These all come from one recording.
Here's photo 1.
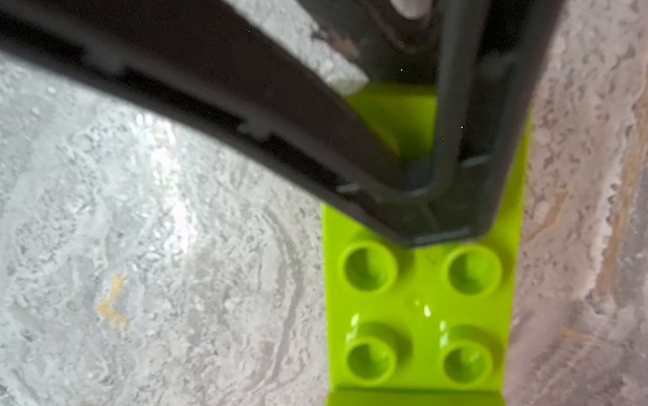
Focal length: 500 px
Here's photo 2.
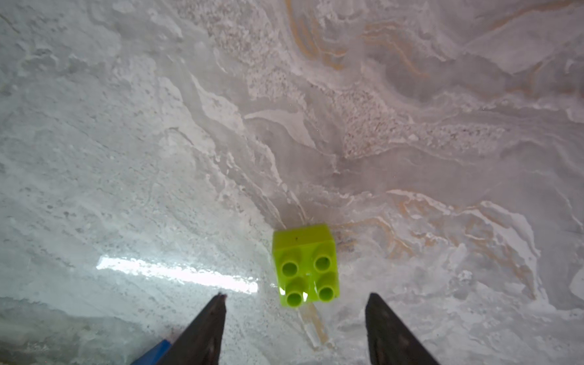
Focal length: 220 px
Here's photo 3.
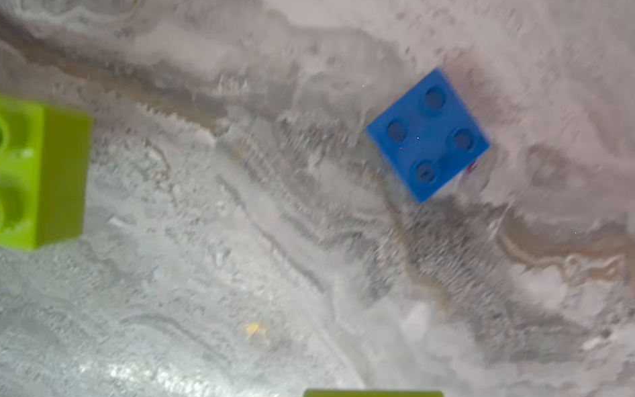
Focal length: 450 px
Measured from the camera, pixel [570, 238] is 17.0 cm away.
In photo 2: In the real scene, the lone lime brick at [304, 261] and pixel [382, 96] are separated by 8.8 cm, point to point.
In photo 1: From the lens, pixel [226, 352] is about 14.0 cm away.
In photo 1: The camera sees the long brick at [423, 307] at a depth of 8.1 cm.
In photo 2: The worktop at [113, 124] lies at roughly 11.0 cm from the camera.
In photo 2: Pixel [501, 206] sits 13.4 cm from the camera.
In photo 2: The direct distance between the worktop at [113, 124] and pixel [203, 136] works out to 4.4 cm.
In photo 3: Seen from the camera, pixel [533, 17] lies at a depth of 16.7 cm.
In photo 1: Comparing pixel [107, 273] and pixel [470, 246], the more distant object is pixel [107, 273].
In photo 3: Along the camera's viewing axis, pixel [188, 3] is 18.4 cm out.
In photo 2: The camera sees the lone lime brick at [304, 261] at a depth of 11.1 cm.
